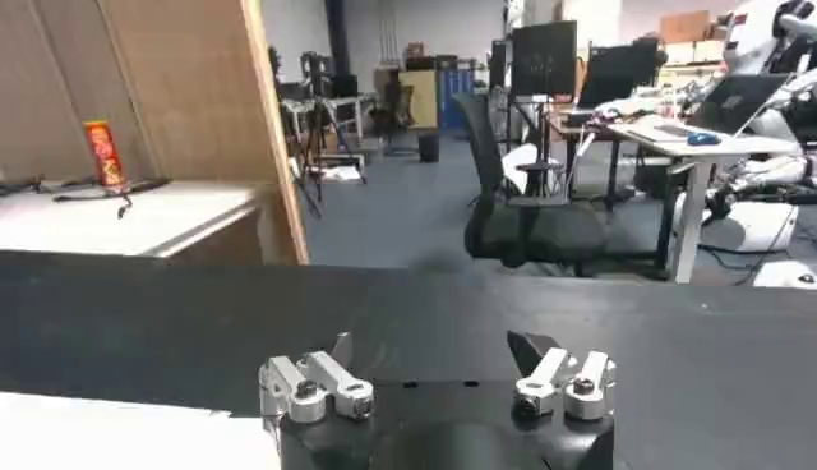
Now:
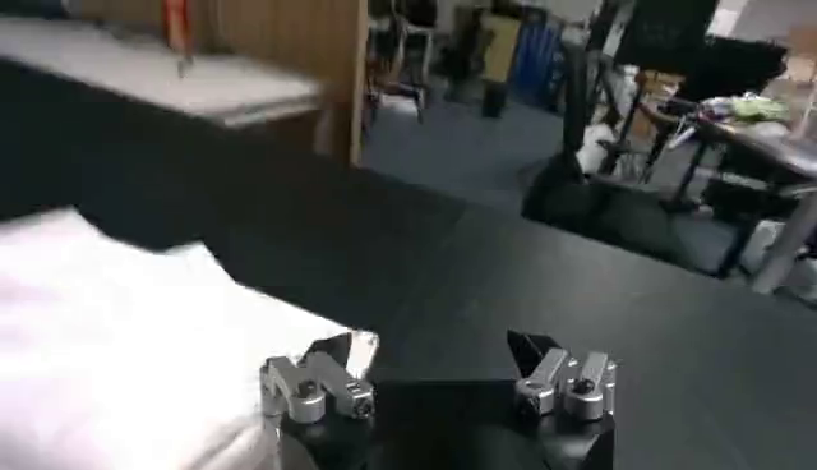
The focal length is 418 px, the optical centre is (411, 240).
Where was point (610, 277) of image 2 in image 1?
[491, 303]
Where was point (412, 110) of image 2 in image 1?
[355, 175]
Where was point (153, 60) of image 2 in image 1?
[92, 210]
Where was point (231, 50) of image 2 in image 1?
[168, 180]
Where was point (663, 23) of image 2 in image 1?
[540, 54]
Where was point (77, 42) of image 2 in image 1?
[20, 213]
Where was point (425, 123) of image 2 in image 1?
[369, 183]
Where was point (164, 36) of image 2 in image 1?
[101, 184]
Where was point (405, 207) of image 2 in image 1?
[325, 291]
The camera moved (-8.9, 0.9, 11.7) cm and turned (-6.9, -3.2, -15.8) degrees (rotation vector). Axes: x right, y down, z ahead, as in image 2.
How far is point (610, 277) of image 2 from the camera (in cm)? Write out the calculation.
Match in image 1: (491, 303)
Lens distortion: small
Corrected for the turn = (491, 303) rotated by (6.9, 3.2, 15.8) degrees = (501, 276)
Disparity in x = 501 - 610 = -109 px
Pixels from centre = 501 - 411 = 90 px
Depth = (focal length · move right - pixels from centre · move ahead) / disparity = (418 · (-8.9) - 90 · 11.7) / (-109) = (-3720.2 - 1053) / (-109) = -4773.2 / (-109) = 43.8 cm
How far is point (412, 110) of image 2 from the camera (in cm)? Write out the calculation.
Match in image 1: (355, 175)
Lens distortion: small
Corrected for the turn = (355, 175) rotated by (6.9, 3.2, 15.8) degrees = (404, 113)
Disparity in x = 404 - 412 = -8 px, too small to triangulate
Estimated depth ≈ 472.9 cm
